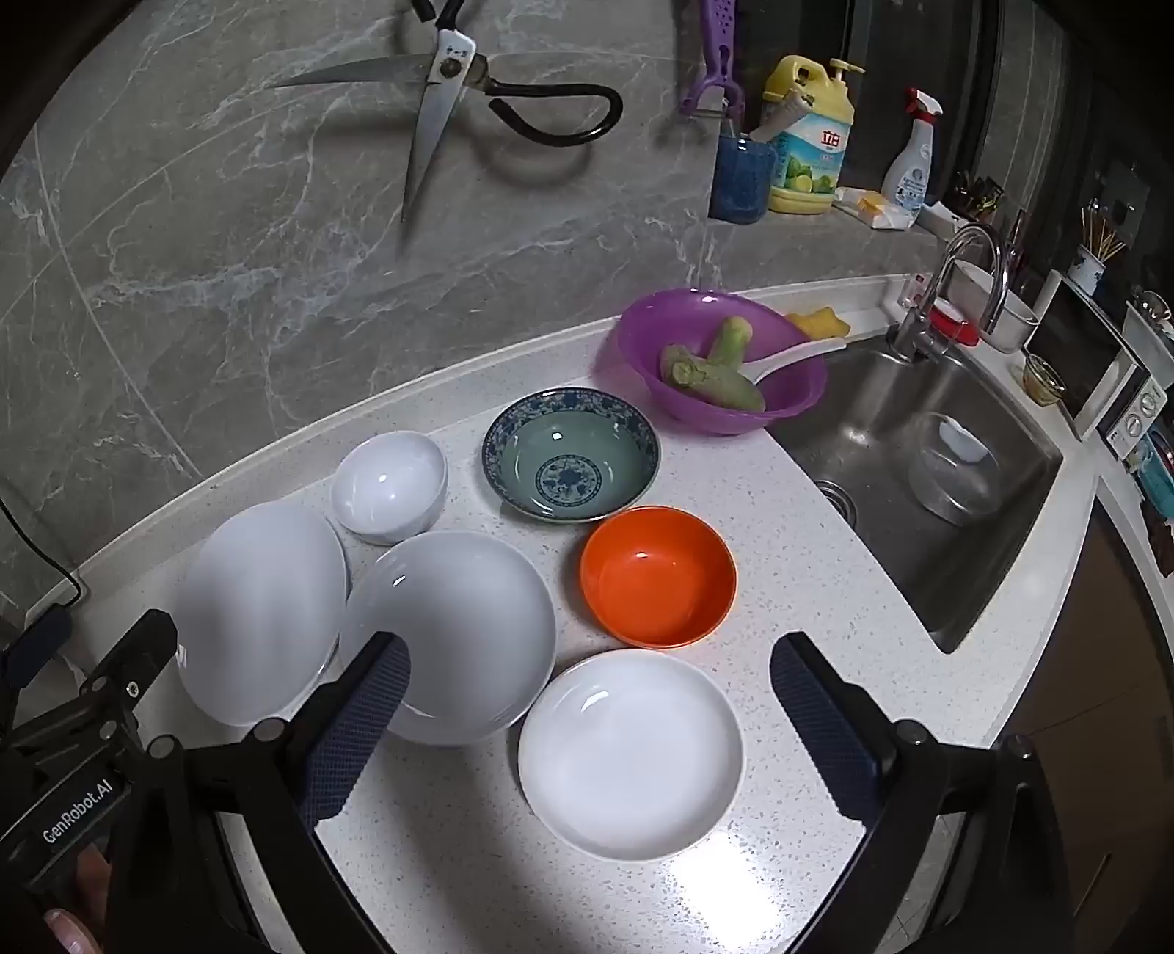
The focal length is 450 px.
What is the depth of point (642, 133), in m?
0.333
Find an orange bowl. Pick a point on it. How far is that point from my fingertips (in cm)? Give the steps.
Where the fingertips would meet: pixel (589, 622), depth ≈ 12.9 cm
Orange bowl: pixel (656, 577), depth ≈ 36.7 cm
Ahead = object depth − fingertip depth = 36.7 − 12.9 = 23.8 cm
Right of the fingertips ≈ 5.7 cm
Down from the fingertips ≈ 3.0 cm
Straight-line distance = √(ahead² + right² + down²) = √(23.8² + 5.7² + 3.0²) = 24.7 cm
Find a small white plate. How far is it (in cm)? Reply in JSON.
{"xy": [632, 753], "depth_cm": 28.7}
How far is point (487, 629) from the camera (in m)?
0.341
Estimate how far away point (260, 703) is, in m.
0.284
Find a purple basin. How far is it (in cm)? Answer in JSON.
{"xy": [667, 330], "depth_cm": 50.1}
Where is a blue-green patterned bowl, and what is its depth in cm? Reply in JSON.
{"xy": [571, 455], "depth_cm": 43.9}
